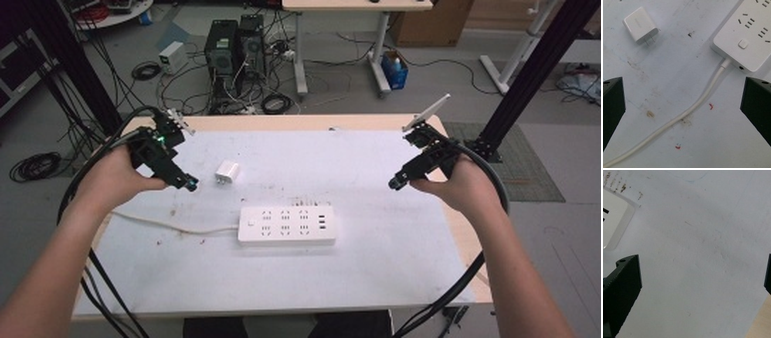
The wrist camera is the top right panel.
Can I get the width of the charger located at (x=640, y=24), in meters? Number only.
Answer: 0.044
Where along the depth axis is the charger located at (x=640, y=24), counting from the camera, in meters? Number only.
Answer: 0.264
